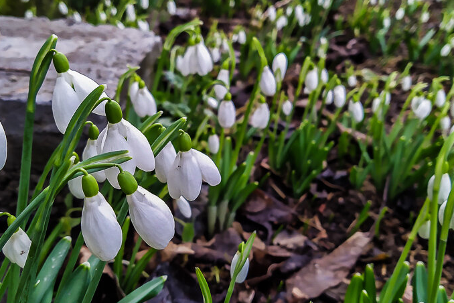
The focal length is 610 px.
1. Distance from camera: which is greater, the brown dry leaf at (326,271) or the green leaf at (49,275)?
The brown dry leaf
